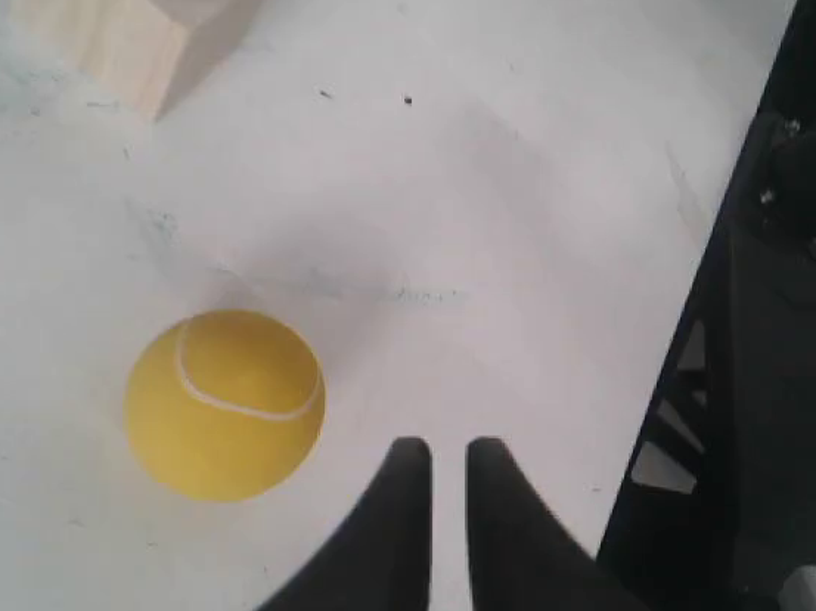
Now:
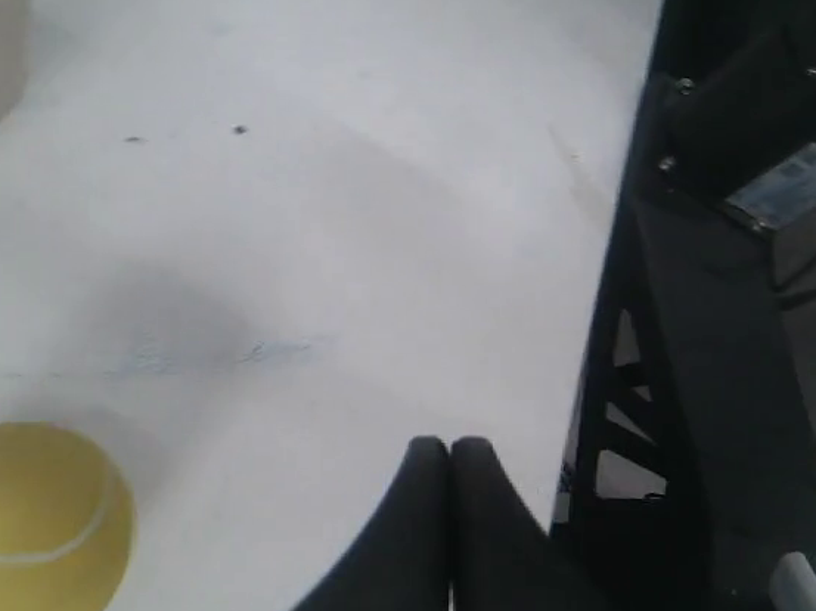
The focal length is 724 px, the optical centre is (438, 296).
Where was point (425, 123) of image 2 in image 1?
[561, 121]
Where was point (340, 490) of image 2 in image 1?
[455, 423]
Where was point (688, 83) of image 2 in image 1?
[797, 126]
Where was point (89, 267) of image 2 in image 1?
[284, 198]
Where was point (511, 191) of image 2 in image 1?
[625, 195]
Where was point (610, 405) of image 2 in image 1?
[664, 401]
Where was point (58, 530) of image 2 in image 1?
[287, 399]
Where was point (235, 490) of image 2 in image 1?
[376, 404]
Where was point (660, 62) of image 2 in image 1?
[772, 98]
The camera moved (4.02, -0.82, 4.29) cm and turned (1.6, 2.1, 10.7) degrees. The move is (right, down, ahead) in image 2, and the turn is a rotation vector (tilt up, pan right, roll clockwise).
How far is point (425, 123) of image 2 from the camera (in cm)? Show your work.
Same point in image 1: (561, 121)
Lens distortion: small
With the camera's turn undone = (561, 121) rotated by (-1.6, -2.1, -10.7) degrees = (501, 126)
Disparity in x = 501 - 425 = 76 px
Pixels from centre = 501 - 438 = 63 px
Depth = (focal length * move right - pixels from centre * move ahead) / disparity = (724 * 4.02 - 63 * 4.29) / 76 = (2910.48 - 270.27) / 76 = 2640.21 / 76 = 34.7 cm
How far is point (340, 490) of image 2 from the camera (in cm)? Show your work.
Same point in image 1: (455, 423)
Lens distortion: small
With the camera's turn undone = (455, 423) rotated by (-1.6, -2.1, -10.7) degrees = (454, 441)
Disparity in x = 454 - 340 = 114 px
Pixels from centre = 454 - 438 = 16 px
Depth = (focal length * move right - pixels from centre * move ahead) / disparity = (724 * 4.02 - 16 * 4.29) / 114 = (2910.48 - 68.64) / 114 = 2841.84 / 114 = 24.9 cm
